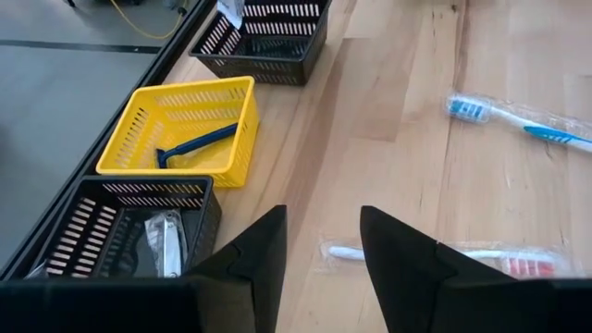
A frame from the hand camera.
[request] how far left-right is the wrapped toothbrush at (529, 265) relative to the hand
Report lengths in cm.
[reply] 15.3 right
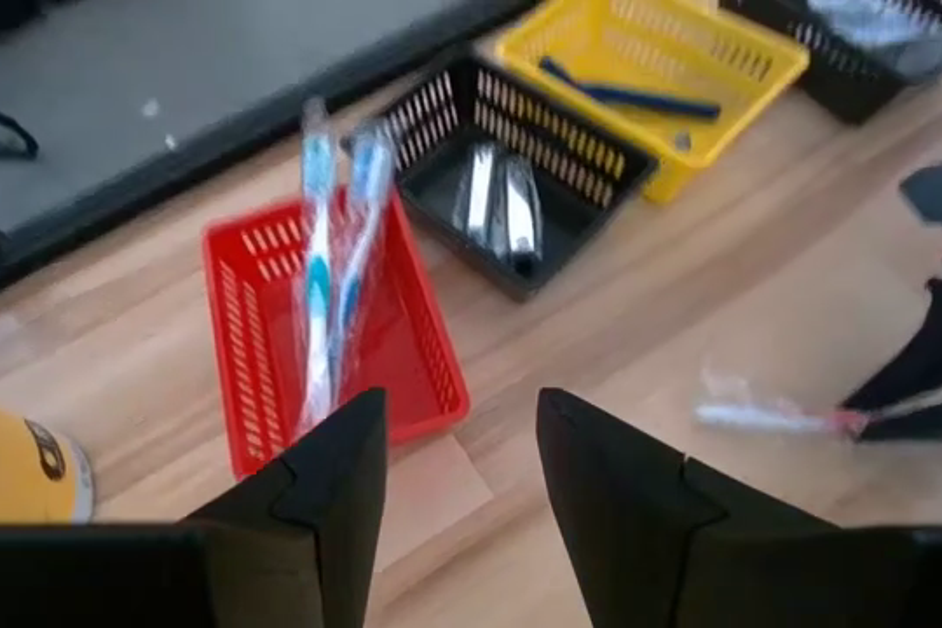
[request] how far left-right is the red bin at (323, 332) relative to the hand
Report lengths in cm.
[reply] 5.9 left
